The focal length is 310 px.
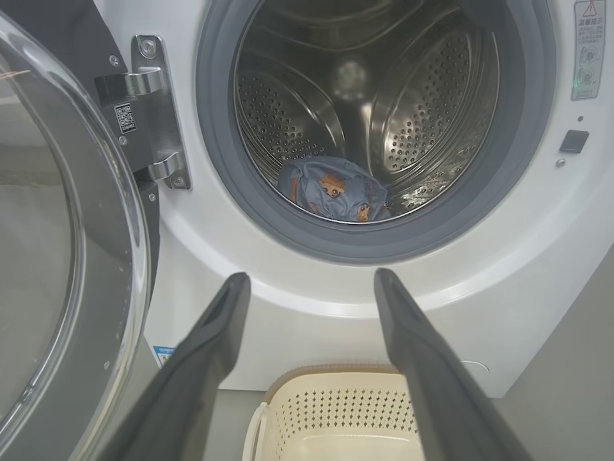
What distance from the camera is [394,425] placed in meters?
0.463

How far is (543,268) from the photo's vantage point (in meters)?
0.337

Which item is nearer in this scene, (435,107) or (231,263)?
(231,263)

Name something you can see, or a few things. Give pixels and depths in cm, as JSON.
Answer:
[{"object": "steel drum", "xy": [423, 97], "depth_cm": 55.7}]

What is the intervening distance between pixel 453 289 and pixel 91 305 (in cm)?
35.9

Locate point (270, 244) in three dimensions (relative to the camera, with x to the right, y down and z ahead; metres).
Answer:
(-0.041, 0.017, 0.361)

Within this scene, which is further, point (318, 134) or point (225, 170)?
point (318, 134)

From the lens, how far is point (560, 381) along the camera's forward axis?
53.5cm

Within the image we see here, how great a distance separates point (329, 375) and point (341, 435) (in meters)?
0.121

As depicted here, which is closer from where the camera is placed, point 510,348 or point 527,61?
point 527,61

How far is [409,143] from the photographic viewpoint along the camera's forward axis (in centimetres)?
60.1

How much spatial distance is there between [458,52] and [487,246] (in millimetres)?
358

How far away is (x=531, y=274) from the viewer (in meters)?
0.343

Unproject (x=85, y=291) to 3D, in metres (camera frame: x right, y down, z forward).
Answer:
(-0.147, 0.041, 0.212)

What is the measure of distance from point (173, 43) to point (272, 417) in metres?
0.413

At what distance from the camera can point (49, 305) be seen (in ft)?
0.679

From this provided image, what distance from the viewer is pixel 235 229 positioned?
0.349 meters

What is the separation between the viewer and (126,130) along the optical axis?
0.762ft
